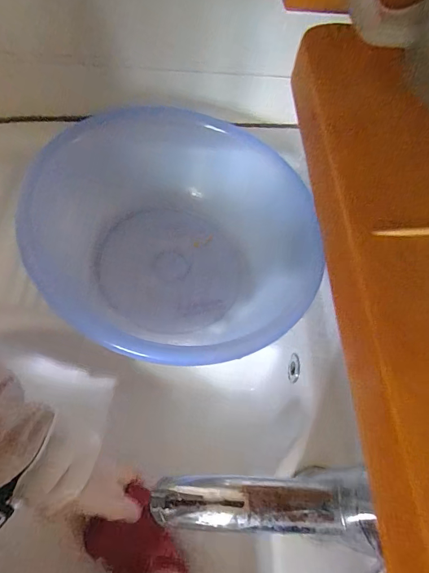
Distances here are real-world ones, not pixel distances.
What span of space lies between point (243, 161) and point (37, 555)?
0.527m

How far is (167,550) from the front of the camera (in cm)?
42.0

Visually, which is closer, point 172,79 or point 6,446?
point 6,446

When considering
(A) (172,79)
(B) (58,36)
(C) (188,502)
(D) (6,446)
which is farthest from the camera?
(A) (172,79)

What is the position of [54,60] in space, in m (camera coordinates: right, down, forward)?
(-0.201, -0.283, 0.447)

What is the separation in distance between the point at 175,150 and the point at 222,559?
509mm

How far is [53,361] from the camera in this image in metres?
0.446

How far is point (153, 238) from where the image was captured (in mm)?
489

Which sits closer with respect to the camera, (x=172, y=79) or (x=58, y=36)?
(x=58, y=36)

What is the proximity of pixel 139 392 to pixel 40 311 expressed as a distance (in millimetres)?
170

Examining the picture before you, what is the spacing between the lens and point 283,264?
1.520 ft

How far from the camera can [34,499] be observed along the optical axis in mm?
322

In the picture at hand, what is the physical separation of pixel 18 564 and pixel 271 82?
2.101 ft

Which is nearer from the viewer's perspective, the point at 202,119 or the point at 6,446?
the point at 6,446

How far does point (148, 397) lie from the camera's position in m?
0.490

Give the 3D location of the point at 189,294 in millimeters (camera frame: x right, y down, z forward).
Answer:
(-33, 10, 475)

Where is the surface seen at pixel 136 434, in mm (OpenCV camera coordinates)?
(-106, 202, 487)

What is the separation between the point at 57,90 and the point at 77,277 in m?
0.261

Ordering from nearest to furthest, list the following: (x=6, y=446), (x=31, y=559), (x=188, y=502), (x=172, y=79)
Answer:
(x=188, y=502)
(x=6, y=446)
(x=31, y=559)
(x=172, y=79)

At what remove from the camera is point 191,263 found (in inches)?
19.56

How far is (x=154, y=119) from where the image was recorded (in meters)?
0.460

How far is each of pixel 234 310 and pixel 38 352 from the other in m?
0.248

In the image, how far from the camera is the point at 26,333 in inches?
16.55
